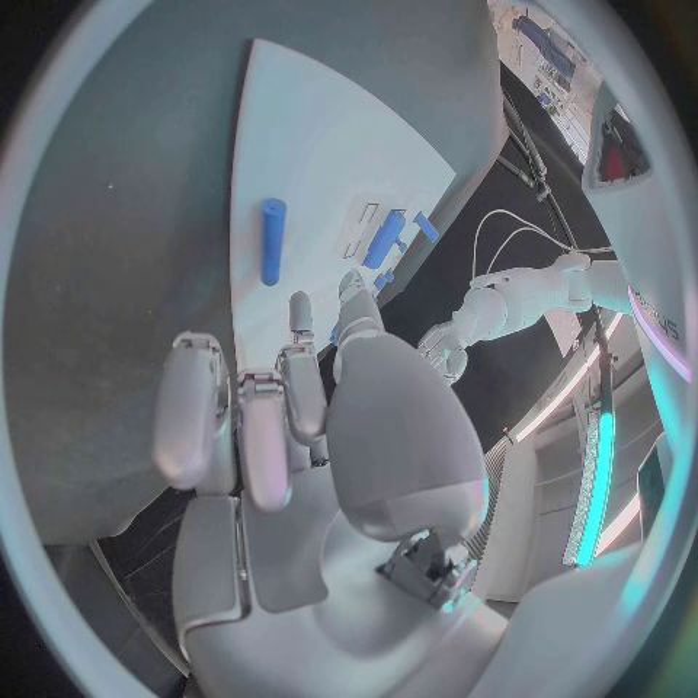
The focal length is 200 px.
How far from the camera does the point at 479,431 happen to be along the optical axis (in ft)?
3.21

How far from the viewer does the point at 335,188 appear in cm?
12.7

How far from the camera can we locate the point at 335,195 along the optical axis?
134mm

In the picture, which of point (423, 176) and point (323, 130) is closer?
point (323, 130)

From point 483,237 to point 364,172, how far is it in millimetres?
684

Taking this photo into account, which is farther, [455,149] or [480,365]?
[480,365]

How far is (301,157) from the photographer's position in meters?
0.09

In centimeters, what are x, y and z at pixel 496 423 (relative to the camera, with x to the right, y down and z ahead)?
(93.5, 36.5, 93.0)

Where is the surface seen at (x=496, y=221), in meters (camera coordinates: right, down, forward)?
(0.552, -0.361, 0.511)

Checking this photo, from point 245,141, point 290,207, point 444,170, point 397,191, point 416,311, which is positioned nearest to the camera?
point 245,141

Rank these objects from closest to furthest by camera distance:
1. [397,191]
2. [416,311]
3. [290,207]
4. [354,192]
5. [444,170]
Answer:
[290,207] → [354,192] → [397,191] → [444,170] → [416,311]

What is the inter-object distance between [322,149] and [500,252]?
0.77 meters

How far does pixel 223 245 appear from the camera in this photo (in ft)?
0.32

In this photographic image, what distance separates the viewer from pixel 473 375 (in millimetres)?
954

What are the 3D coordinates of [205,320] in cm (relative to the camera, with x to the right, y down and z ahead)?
(-10.2, -1.7, 12.6)

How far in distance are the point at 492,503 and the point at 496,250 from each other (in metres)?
1.85

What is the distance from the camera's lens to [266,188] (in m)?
0.09

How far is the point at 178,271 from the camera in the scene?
83 mm

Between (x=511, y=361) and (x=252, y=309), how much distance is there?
1223mm

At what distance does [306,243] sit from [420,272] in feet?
2.42

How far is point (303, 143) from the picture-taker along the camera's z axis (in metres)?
0.08
